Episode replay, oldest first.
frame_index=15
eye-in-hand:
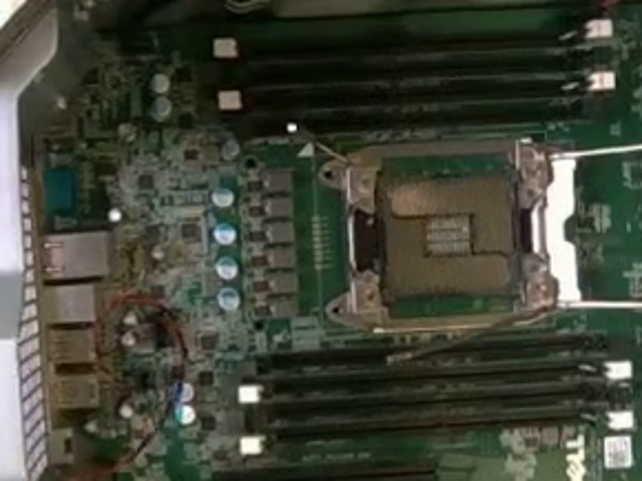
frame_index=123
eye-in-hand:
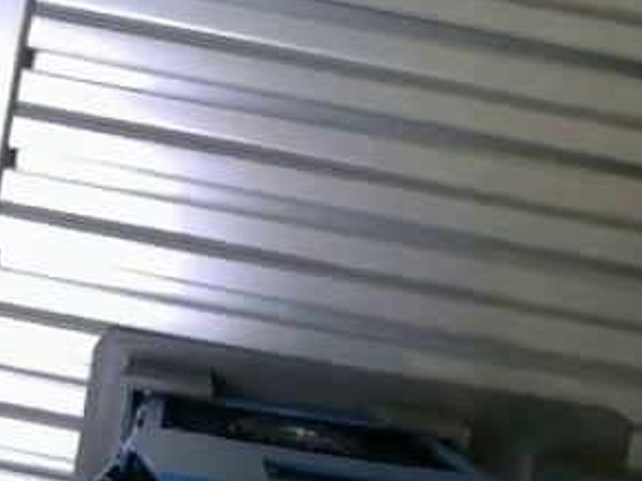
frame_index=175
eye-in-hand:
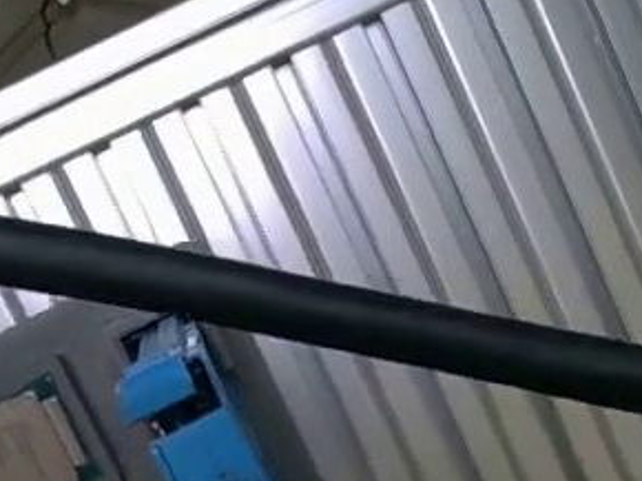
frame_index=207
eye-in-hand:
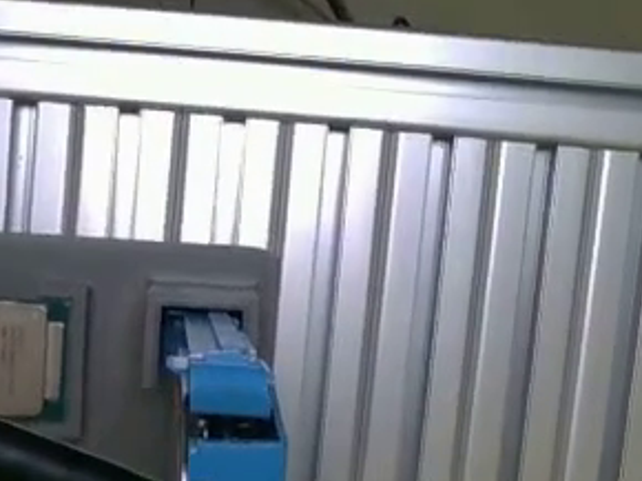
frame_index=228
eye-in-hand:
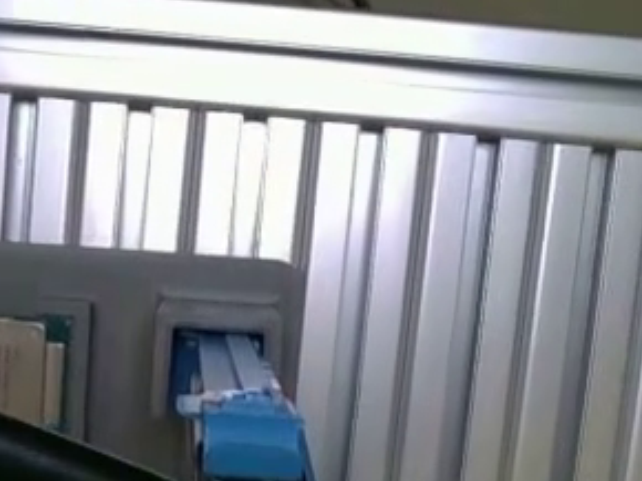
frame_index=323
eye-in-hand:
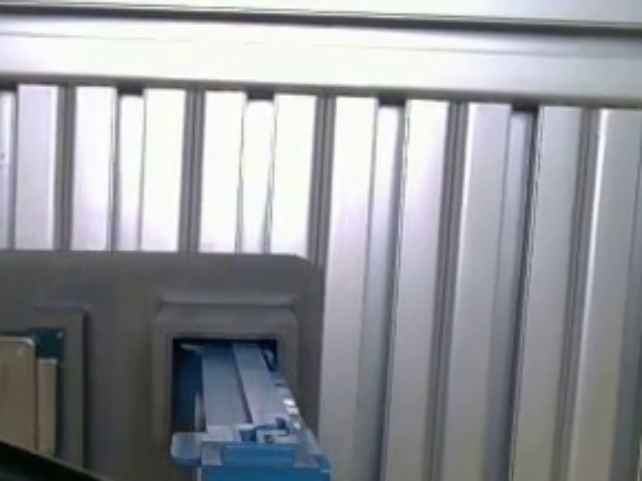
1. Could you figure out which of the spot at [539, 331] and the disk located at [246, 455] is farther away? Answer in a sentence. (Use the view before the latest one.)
Between the spot at [539, 331] and the disk located at [246, 455], the object deeper in the scene is the spot at [539, 331].
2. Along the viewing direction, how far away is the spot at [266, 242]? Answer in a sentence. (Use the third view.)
Relative to the camera, the spot at [266, 242] sits at a depth of 35.7 cm.
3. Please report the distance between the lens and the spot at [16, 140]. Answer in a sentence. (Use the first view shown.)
The camera is separated from the spot at [16, 140] by 21.5 cm.
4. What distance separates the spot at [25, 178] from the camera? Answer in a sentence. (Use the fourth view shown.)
The distance between the lens and the spot at [25, 178] is 32.3 cm.
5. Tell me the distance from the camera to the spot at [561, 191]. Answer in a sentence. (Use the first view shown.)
Relative to the camera, the spot at [561, 191] sits at a depth of 37.1 cm.
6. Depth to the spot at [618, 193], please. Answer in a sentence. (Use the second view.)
Seen from the camera, the spot at [618, 193] lies at a depth of 37.1 cm.
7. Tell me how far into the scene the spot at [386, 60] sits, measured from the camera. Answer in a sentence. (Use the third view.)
The camera sees the spot at [386, 60] at a depth of 36.6 cm.
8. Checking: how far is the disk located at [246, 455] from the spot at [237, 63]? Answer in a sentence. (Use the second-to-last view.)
The distance from the disk located at [246, 455] to the spot at [237, 63] is 19.2 cm.
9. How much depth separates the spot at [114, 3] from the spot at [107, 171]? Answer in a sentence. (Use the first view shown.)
The additional distance from the camera to the spot at [107, 171], beyond the spot at [114, 3], is 4.6 cm.
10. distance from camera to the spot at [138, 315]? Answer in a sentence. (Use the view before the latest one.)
From where the picture was taken, the spot at [138, 315] is about 29.1 cm away.
